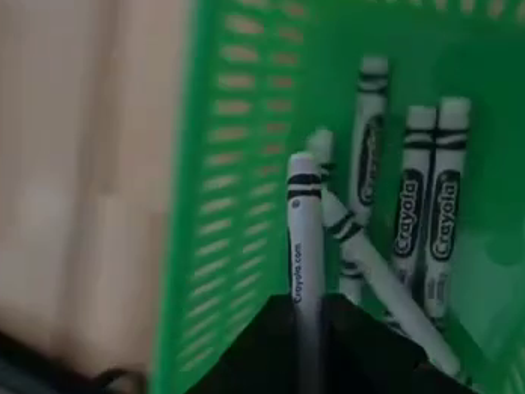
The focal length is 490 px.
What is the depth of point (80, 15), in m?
0.18
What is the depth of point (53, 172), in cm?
21.2
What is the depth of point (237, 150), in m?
0.15
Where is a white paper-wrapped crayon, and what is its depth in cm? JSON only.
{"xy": [456, 106], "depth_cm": 14.1}
